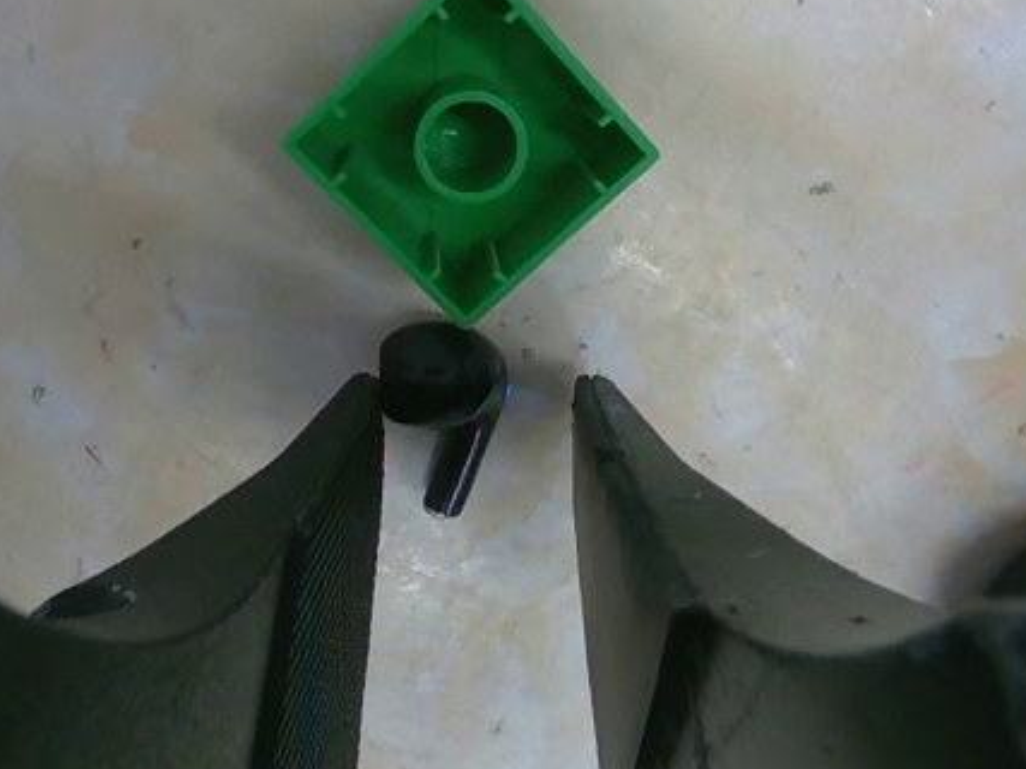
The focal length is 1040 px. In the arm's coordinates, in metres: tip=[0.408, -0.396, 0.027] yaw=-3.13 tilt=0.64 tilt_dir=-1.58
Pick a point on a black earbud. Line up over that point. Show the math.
Black earbud: pixel (436, 400)
Spot straight below the gripper: (480, 404)
Error right in the picture ≈ -0.006 m
Error up in the picture ≈ 0.002 m
Picture right, in the arm's axes = (cos(yaw), sin(yaw)) = (cos(-3.13), sin(-3.13)) = (-1.000, -0.012)
Picture up, in the arm's axes = (-sin(yaw), cos(yaw)) = (0.012, -1.000)
Move = error right * picture right + error up * picture up = -0.006 * (-1.000, -0.012) + 0.002 * (0.012, -1.000) = (0.006, -0.002) m
Goal = tip + move = (0.408, -0.396) + (0.006, -0.002) = (0.414, -0.398) m
Length of the move = sqrt(0.006^2 + (-0.002)^2) = 0.006 m
Lined up to begin with (within 0.02 m)? 0.006 < 0.02, so yes
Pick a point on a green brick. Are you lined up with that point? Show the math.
Green brick: pixel (469, 140)
Spot straight below the gripper: (480, 404)
Error right in the picture ≈ -0.002 m
Error up in the picture ≈ 0.039 m
Picture right, in the arm's axes = (cos(yaw), sin(yaw)) = (cos(-3.13), sin(-3.13)) = (-1.000, -0.012)
Picture up, in the arm's axes = (-sin(yaw), cos(yaw)) = (0.012, -1.000)
Move = error right * picture right + error up * picture up = -0.002 * (-1.000, -0.012) + 0.039 * (0.012, -1.000) = (0.002, -0.039) m
Goal = tip + move = (0.408, -0.396) + (0.002, -0.039) = (0.410, -0.435) m
Length of the move = sqrt(0.002^2 + (-0.039)^2) = 0.039 m
Lined up (within 0.02 m)? 0.039 >= 0.02, so no
